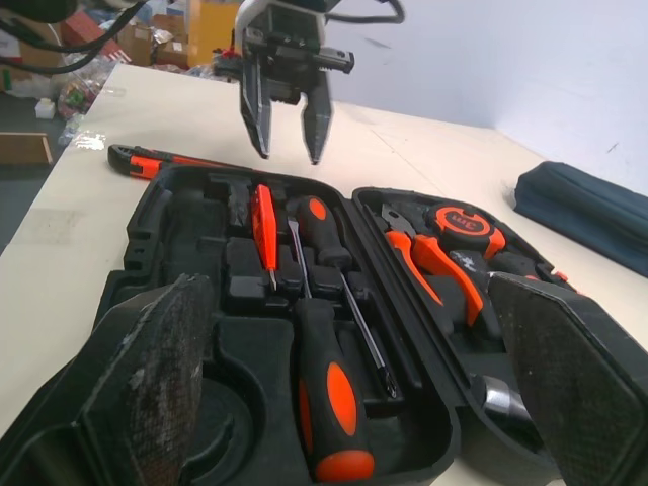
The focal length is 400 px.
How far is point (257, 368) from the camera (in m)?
0.166
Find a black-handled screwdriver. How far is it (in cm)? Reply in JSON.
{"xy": [318, 223], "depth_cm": 27.6}
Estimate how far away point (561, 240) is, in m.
0.441
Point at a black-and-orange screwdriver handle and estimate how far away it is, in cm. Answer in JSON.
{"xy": [331, 409], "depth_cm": 15.2}
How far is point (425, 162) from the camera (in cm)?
56.0
